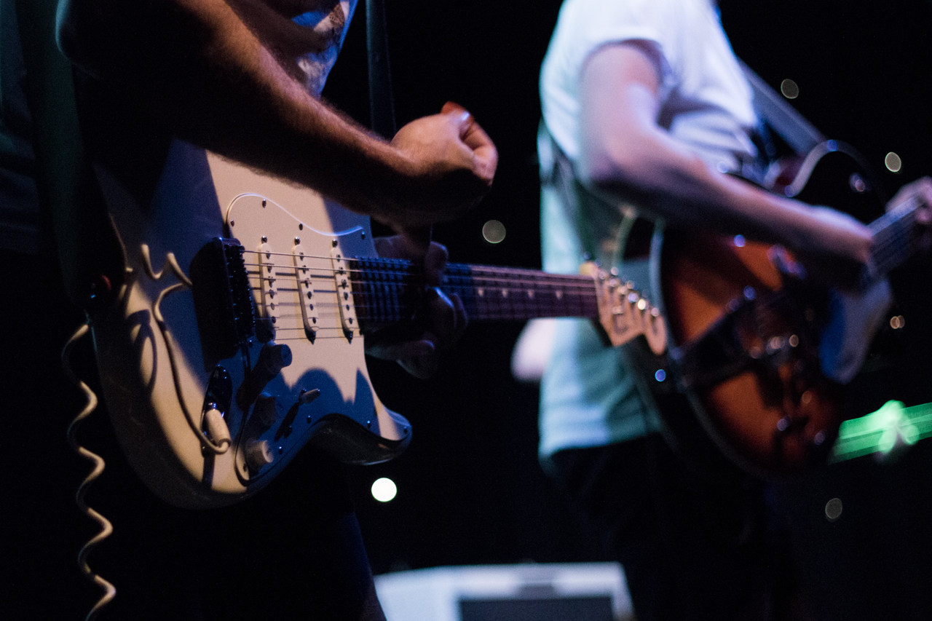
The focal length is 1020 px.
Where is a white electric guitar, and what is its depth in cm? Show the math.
Location: (279, 329)
Opposite edges: (97, 348), (656, 311)
Span in pixels = sqrt((656 - 97)**2 + (348 - 311)**2) = 560 px
Actual span ~ 47.5 cm
Distance from the camera = focal length * actual span / span in pixels = 1020 * 47.5 / 560 = 86.5 cm
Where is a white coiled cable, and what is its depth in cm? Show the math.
Location: (87, 480)
Opposite edges: (76, 332), (95, 617)
Span in pixels = sqrt((95 - 76)**2 + (617 - 332)**2) = 286 px
Actual span ~ 21.9 cm
Distance from the camera = focal length * actual span / span in pixels = 1020 * 21.9 / 286 = 78.1 cm
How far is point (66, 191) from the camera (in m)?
0.77
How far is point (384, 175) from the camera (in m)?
0.87
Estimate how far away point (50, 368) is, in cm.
79.8
